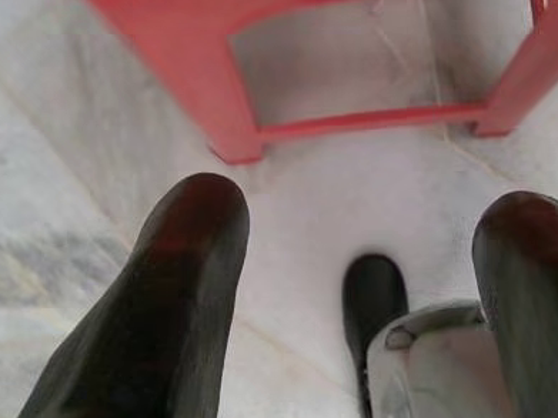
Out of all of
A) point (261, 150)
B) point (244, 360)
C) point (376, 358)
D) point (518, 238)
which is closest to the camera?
point (518, 238)

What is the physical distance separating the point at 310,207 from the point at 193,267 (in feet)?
1.85

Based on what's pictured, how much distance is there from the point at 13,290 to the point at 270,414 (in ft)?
1.07

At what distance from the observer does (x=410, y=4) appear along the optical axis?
61.7 cm

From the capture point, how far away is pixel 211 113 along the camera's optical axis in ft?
1.41

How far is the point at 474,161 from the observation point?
0.62m

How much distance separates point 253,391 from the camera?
0.65m

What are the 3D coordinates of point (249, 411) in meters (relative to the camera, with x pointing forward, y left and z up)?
(0.650, 0.033, -0.225)

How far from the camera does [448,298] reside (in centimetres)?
62.0

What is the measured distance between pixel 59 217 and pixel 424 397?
1.772 feet

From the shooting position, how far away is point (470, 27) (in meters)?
0.61

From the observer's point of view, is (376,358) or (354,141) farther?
(354,141)

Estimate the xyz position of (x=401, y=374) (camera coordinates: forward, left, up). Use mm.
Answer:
(291, -62, -84)

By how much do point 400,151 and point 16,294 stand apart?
1.524 feet

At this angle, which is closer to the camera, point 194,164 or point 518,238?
point 518,238

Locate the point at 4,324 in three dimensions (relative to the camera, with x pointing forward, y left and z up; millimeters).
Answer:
(686, 313, -132)

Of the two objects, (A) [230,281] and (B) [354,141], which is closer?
(A) [230,281]

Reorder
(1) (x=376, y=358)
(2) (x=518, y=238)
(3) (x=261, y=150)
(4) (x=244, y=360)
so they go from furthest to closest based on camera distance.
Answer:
(4) (x=244, y=360), (3) (x=261, y=150), (1) (x=376, y=358), (2) (x=518, y=238)

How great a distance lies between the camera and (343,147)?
0.63m

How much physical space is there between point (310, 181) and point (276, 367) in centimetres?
20.9

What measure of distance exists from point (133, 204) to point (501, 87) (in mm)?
415

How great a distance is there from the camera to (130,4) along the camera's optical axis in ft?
0.84

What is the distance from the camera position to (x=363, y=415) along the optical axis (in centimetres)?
63.2
